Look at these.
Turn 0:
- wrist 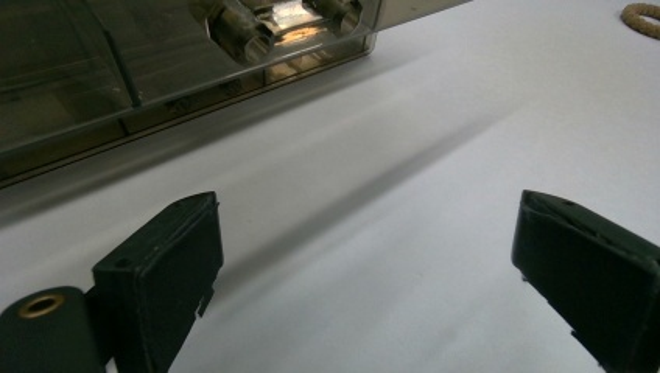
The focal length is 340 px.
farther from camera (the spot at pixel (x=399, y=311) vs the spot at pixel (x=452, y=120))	the spot at pixel (x=452, y=120)
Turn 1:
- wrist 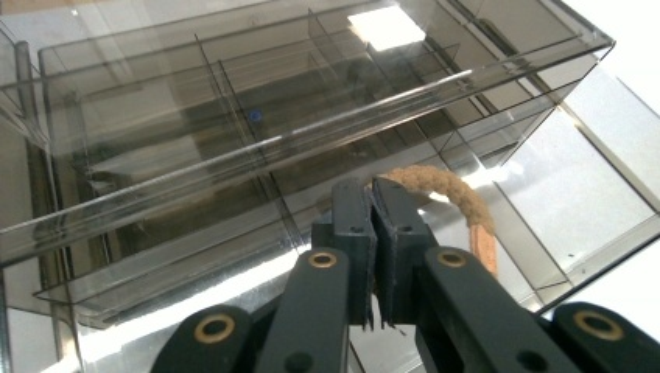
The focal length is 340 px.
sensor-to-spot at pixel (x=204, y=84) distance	9.3 in
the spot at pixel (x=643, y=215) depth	8.9 in
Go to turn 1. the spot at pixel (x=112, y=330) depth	6.6 in
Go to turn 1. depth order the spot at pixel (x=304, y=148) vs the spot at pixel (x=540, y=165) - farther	the spot at pixel (x=540, y=165)
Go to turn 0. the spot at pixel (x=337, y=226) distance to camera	5.7 in
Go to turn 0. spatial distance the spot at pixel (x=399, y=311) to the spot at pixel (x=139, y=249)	3.7 in
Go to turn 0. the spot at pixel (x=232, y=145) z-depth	6.5 in
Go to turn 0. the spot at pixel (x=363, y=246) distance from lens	5.5 in
